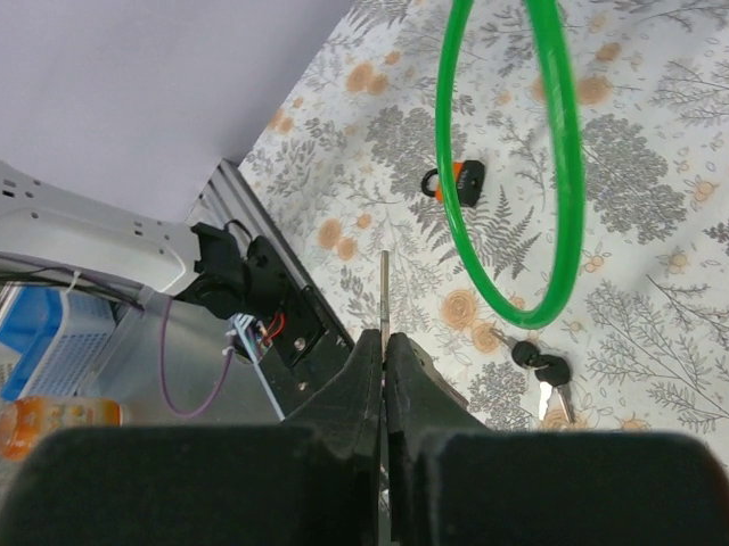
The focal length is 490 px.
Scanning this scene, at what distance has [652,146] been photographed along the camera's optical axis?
1.313 feet

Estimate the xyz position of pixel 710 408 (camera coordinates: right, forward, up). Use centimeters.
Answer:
(24.3, 33.0, -9.6)

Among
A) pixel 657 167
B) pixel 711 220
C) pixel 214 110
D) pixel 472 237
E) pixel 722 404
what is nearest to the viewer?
pixel 722 404

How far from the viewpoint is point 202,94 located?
0.754 metres

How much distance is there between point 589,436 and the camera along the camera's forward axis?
0.107 ft

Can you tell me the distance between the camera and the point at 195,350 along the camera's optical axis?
0.742m

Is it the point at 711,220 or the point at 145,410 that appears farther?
the point at 145,410

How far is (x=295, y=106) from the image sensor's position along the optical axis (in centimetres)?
74.1

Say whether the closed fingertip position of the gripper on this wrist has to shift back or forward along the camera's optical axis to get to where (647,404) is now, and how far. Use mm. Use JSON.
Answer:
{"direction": "forward", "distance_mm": 207}

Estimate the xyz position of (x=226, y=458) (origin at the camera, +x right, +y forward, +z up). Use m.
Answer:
(-0.009, 0.033, -0.012)

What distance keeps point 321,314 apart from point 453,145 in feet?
0.812

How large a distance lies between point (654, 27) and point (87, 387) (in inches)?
40.29

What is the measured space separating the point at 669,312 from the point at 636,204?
0.310 ft

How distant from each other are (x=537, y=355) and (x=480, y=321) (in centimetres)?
6.5

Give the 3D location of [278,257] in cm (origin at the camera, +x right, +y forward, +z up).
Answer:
(-11.4, 66.5, 2.0)

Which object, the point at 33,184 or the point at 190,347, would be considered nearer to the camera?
the point at 33,184

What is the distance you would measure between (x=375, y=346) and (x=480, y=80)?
0.485 meters

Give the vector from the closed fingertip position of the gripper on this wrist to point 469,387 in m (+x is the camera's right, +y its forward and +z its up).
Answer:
(0.091, 0.302, -0.086)

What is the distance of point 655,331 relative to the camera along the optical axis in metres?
0.364

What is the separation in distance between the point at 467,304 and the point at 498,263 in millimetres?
49

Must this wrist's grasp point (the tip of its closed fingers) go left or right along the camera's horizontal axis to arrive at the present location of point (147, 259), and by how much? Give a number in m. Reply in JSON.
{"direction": "left", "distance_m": 0.213}

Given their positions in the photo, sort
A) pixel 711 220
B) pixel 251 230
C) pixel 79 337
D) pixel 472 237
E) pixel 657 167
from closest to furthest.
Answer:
pixel 711 220, pixel 657 167, pixel 472 237, pixel 251 230, pixel 79 337

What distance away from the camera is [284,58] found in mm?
781

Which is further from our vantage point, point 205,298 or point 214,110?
point 214,110

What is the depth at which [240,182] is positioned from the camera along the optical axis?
78.2 cm

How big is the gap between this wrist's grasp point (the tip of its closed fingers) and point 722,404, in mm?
309

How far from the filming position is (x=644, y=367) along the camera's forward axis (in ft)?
1.192
